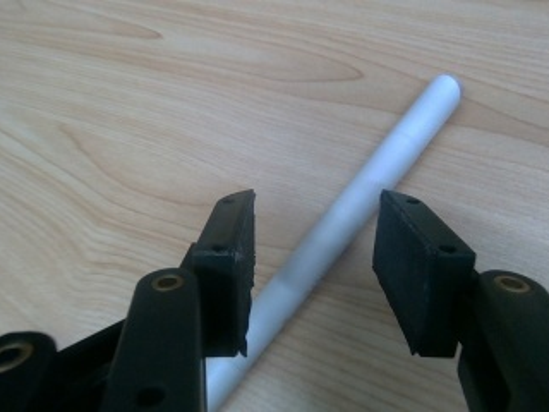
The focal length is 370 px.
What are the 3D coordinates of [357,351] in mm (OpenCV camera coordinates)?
(26, 45, 116)

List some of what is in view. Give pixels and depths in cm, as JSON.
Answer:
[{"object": "white pen", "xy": [362, 193], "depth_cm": 12.1}]

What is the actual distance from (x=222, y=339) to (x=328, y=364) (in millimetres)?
53

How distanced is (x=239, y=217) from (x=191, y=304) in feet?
0.094

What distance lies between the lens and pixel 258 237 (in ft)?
0.442

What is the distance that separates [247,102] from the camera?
15.4 centimetres

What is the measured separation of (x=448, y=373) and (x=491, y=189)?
0.060 metres

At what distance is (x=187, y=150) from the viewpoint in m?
0.153

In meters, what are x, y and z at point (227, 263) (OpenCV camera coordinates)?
(-0.009, 0.011, 0.074)

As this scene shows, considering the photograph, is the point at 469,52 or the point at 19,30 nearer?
the point at 469,52

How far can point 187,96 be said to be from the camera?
162mm

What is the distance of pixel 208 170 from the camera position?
0.485 feet

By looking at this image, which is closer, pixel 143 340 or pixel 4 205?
pixel 143 340

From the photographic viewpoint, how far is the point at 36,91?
0.183m

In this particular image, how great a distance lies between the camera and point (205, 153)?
0.151m

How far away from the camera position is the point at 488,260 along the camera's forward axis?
4.56 inches

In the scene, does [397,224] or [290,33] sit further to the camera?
[290,33]

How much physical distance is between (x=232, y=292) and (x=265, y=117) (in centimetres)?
9.2
